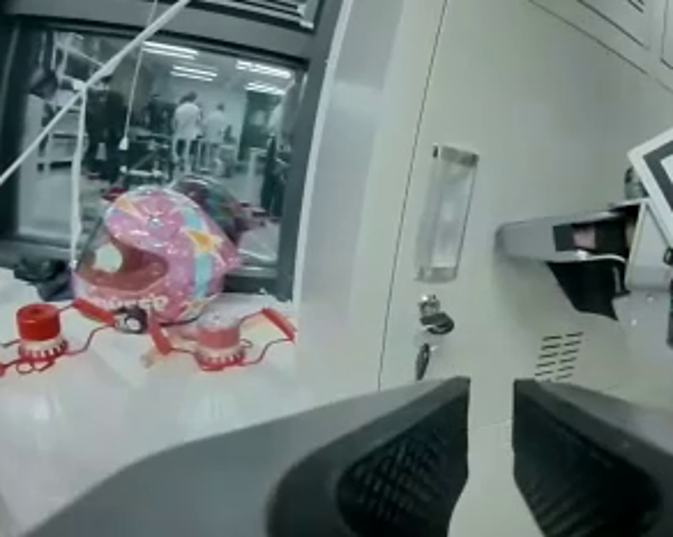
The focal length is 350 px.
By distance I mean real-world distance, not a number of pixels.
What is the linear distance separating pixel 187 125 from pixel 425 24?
813 millimetres

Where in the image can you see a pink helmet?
[162,254]

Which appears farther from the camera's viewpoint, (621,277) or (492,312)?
(492,312)

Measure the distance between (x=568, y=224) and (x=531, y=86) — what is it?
0.131 metres

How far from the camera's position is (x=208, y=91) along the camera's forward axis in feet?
2.784

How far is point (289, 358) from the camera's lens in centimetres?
55.7

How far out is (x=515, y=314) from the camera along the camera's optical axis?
287 mm

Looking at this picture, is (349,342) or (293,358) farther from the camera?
(293,358)

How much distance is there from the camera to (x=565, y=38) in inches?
8.63

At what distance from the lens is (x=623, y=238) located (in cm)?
17.0

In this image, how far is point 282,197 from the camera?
96.3 cm

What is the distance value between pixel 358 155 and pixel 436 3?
0.424 ft

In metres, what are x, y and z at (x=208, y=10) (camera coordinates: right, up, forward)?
(-0.362, 0.594, 0.758)

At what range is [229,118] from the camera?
0.879m

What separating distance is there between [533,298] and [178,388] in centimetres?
43.7

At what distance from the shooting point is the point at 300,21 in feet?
2.568

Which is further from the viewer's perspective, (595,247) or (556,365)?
(556,365)

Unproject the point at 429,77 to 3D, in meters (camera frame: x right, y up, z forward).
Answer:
(0.058, 0.137, 0.221)
